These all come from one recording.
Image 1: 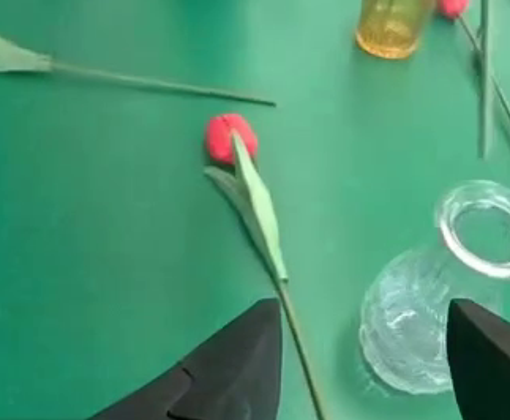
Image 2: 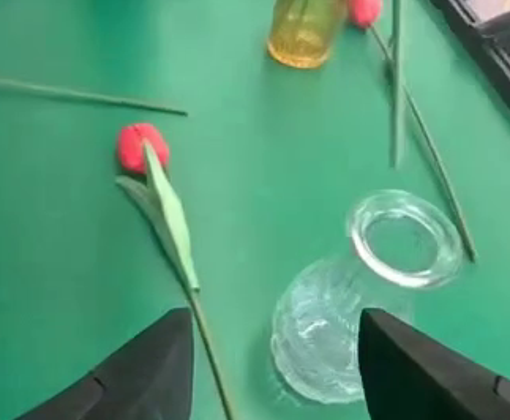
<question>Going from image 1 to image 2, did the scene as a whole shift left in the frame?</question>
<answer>Yes</answer>
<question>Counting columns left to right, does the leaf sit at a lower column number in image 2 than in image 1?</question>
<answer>Yes</answer>
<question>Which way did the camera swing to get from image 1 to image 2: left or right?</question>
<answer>Right</answer>
